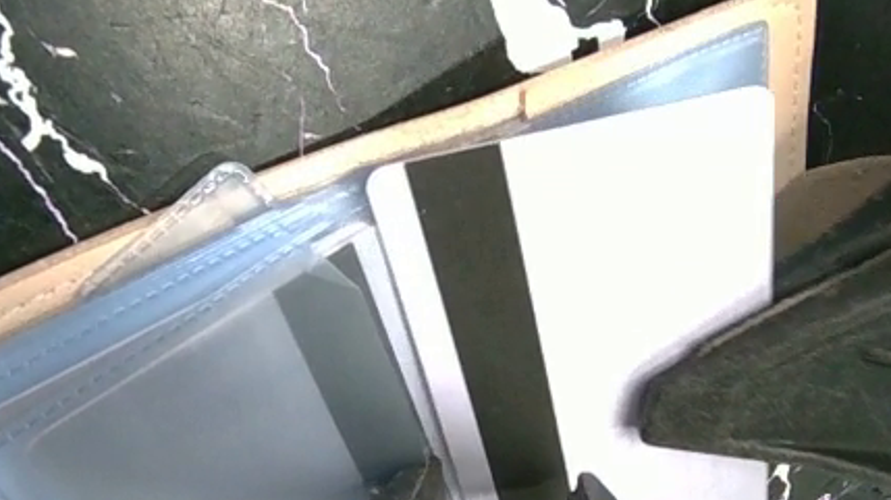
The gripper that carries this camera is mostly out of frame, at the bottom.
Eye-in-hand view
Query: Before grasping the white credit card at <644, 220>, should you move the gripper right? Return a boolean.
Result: true
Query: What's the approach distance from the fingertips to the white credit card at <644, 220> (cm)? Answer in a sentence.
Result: Looking down the gripper's axis, the fingertips are behind the white credit card at <644, 220> by 1.9 centimetres.
